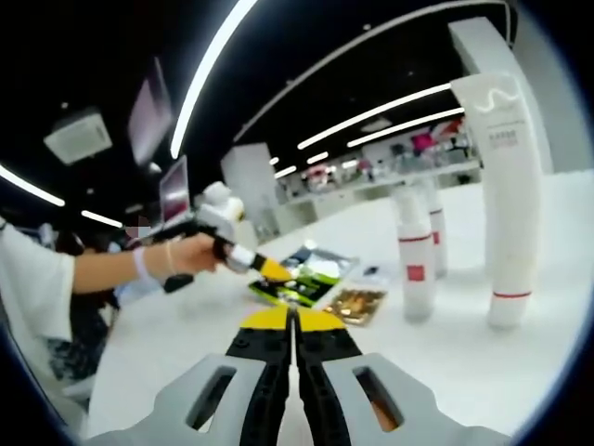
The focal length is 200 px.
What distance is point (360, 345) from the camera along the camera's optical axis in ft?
0.473

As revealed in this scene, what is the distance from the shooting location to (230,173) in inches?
169.48

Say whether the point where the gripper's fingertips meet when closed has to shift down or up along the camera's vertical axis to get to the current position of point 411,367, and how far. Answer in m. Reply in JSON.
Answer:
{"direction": "down", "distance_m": 0.052}

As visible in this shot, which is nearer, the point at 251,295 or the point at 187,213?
the point at 251,295

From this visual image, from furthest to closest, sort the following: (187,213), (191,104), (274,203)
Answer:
(274,203)
(191,104)
(187,213)

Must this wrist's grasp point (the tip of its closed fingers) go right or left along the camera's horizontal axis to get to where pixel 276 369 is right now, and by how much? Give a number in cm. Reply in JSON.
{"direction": "left", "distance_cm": 1.8}

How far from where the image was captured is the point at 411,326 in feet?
0.456

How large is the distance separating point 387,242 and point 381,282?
15.9 cm

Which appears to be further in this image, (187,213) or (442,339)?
(187,213)

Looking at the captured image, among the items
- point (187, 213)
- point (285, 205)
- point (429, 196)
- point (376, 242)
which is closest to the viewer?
point (429, 196)

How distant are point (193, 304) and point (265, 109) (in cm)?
378.8

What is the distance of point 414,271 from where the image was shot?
13.6cm

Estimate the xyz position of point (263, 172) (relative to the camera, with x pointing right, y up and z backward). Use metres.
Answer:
(-0.740, 1.147, -4.433)

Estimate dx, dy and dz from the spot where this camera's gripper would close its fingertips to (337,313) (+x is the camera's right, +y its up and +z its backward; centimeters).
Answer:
(3.7, -4.9, -7.6)

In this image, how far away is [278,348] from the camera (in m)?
0.068

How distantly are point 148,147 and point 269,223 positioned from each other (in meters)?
3.654

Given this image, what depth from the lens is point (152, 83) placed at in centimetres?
51.0

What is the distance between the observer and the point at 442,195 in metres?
0.597

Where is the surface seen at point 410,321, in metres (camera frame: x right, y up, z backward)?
(0.109, -0.094, -0.145)

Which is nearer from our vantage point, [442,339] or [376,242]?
[442,339]

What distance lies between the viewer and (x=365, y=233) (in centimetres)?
47.4

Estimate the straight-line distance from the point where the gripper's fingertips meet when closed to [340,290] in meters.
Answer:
0.141

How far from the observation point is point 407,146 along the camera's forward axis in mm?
4117

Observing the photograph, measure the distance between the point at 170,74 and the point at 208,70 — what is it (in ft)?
2.148

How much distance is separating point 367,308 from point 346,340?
0.465 feet

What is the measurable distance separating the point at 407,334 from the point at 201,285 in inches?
17.44

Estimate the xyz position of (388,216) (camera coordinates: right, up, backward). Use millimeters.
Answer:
(288, 15, -562)
